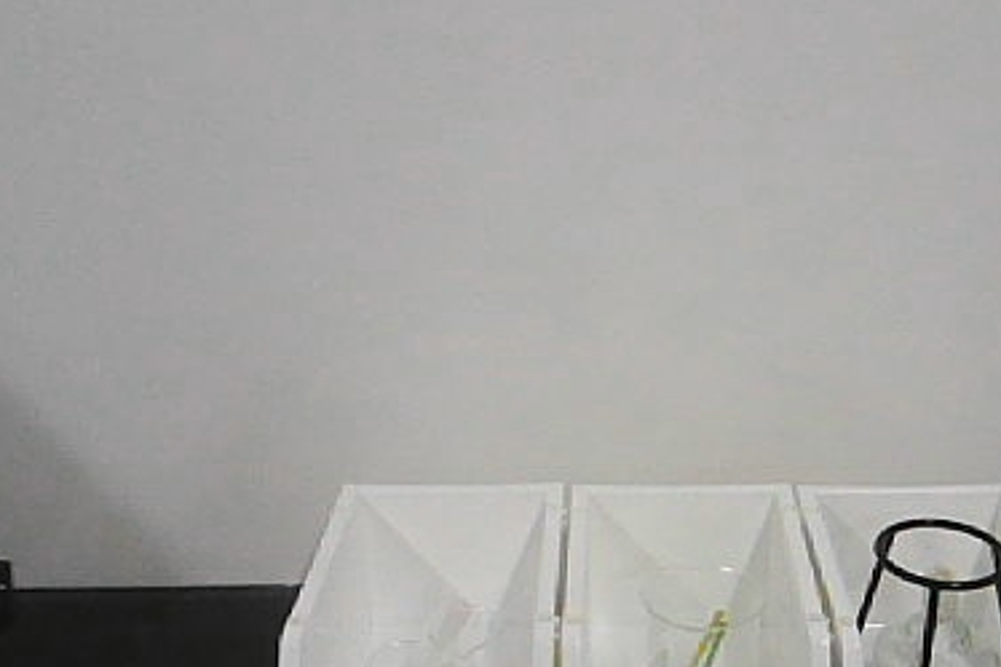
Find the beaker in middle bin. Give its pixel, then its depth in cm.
(689, 630), 93.7 cm
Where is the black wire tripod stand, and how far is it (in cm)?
(914, 523), 91.4 cm
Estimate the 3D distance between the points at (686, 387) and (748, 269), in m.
0.097
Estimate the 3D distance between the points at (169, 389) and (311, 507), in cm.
13.1
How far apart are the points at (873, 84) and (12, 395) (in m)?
0.645
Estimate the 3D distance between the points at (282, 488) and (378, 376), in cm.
12.1
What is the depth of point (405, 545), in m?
0.923
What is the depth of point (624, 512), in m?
0.917
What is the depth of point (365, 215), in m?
0.894
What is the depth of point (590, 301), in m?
0.928
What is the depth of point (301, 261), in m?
0.904
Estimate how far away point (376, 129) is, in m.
0.875
